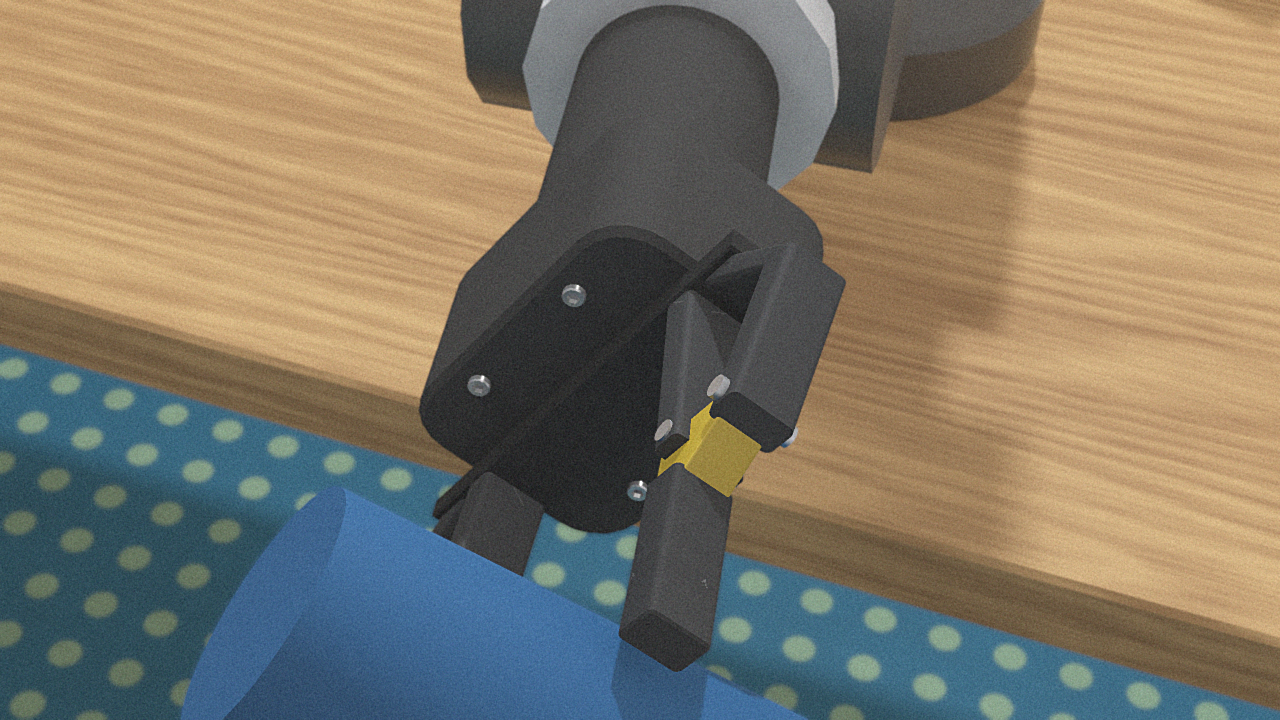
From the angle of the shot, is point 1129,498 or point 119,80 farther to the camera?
point 119,80

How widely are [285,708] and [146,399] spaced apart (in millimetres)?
1677

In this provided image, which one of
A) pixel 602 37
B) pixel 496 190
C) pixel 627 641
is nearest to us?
pixel 627 641

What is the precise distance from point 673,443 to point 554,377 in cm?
6.9

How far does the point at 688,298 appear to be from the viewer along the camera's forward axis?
39.1cm

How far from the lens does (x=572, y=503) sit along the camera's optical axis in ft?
1.460

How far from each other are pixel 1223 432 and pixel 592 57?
0.799ft

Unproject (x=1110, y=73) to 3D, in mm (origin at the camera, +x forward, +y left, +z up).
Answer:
(753, -177, 108)

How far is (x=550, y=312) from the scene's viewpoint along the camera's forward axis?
41.0 centimetres

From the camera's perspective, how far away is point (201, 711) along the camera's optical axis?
0.327 metres

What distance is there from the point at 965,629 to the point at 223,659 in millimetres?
1489

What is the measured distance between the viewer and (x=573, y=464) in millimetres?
429

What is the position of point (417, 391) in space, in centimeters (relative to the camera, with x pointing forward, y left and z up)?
(60.7, 6.7, -1.0)

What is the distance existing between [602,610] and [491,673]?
1.454 meters

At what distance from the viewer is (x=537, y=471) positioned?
431 millimetres

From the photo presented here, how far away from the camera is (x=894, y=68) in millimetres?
566

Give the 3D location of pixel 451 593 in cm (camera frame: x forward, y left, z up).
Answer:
(32.4, 3.1, -3.8)

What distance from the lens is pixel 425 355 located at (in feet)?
2.031

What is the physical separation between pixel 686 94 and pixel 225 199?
0.256m

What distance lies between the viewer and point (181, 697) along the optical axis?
167.4 centimetres

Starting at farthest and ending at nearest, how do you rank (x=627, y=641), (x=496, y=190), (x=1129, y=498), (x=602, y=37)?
(x=496, y=190), (x=1129, y=498), (x=602, y=37), (x=627, y=641)

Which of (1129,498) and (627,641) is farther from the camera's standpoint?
(1129,498)

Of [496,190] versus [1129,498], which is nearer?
[1129,498]
